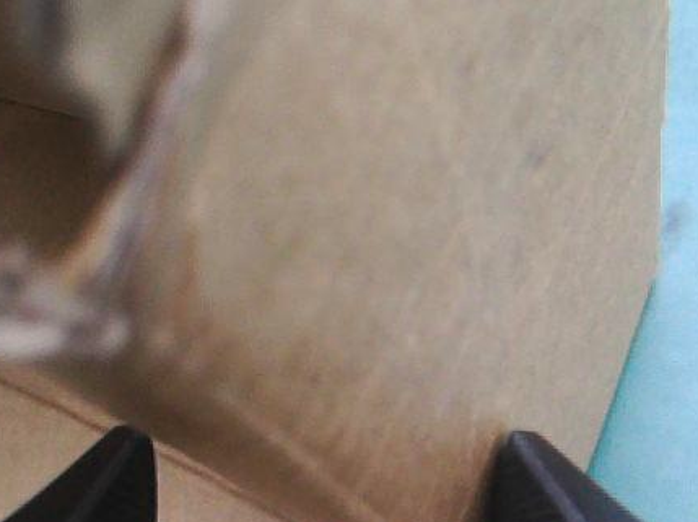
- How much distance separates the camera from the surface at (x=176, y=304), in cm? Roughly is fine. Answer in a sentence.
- Relative to the camera, the surface at (x=176, y=304) sits at a depth of 6 cm.
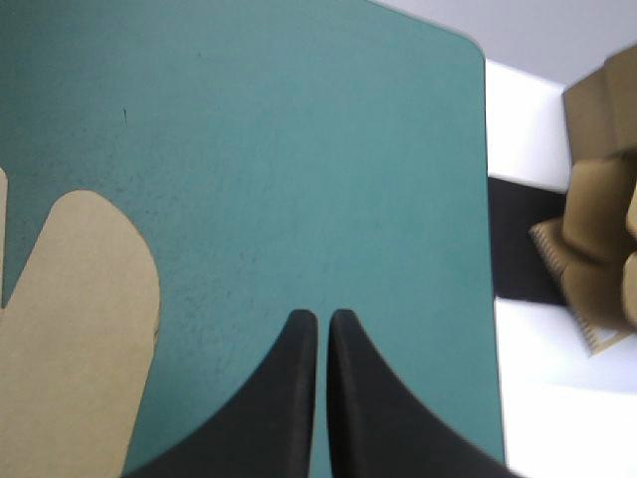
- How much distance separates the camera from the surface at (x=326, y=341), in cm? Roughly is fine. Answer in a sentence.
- Relative to the camera, the surface at (x=326, y=341) sits at a depth of 11 cm.
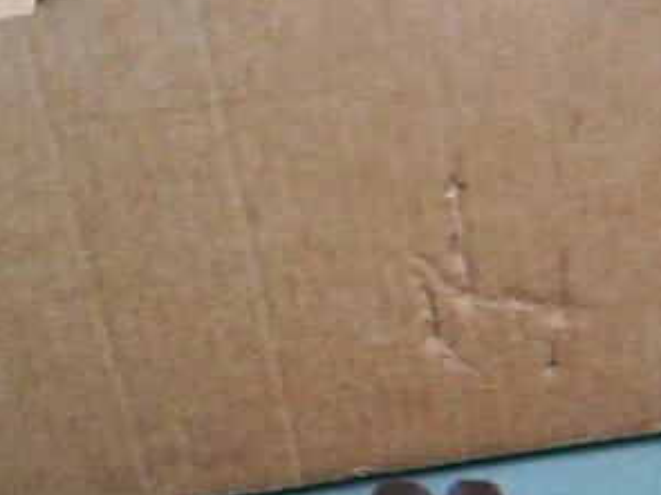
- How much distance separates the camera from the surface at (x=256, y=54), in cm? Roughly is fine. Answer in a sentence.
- Relative to the camera, the surface at (x=256, y=54) sits at a depth of 19 cm.
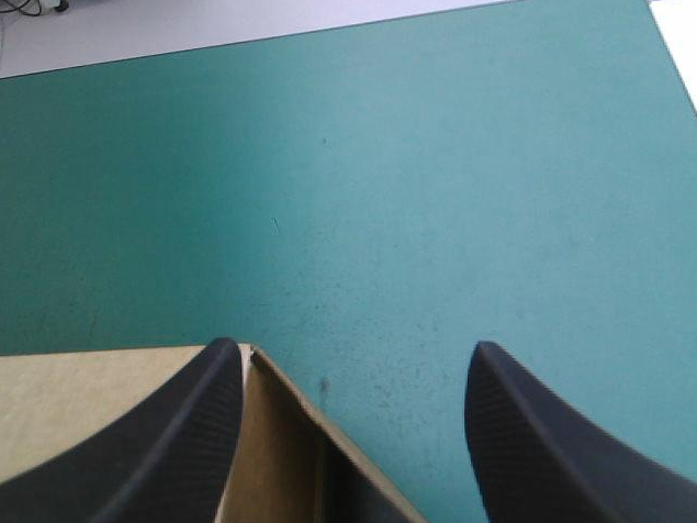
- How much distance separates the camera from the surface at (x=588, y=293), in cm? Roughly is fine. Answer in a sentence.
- Relative to the camera, the surface at (x=588, y=293) sits at a depth of 39 cm.
